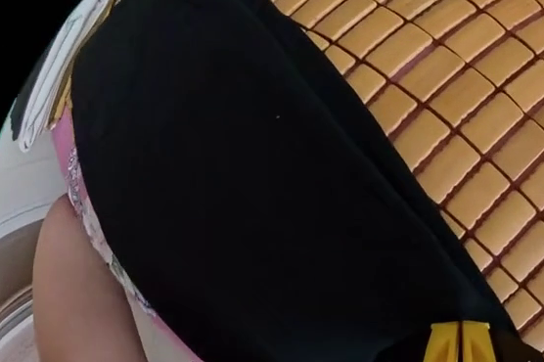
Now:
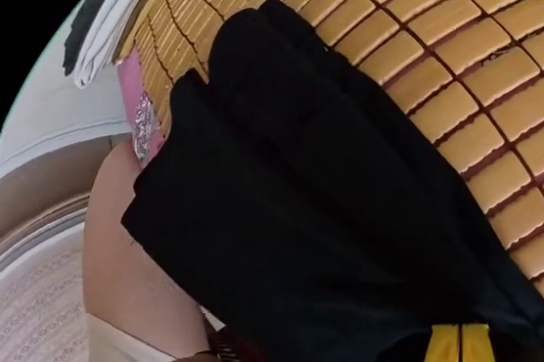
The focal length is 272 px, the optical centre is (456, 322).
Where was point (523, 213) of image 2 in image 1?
[386, 110]
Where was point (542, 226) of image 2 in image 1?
[407, 116]
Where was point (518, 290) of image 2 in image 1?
[400, 183]
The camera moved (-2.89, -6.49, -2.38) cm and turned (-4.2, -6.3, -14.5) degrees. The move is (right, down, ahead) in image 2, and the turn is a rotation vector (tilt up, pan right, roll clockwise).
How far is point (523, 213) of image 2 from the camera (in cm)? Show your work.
Same point in image 1: (386, 110)
Lens distortion: too large to triangulate
Estimated depth ≈ 12.9 cm
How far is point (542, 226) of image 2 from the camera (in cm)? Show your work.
Same point in image 1: (407, 116)
Lens distortion: too large to triangulate
Estimated depth ≈ 13.1 cm
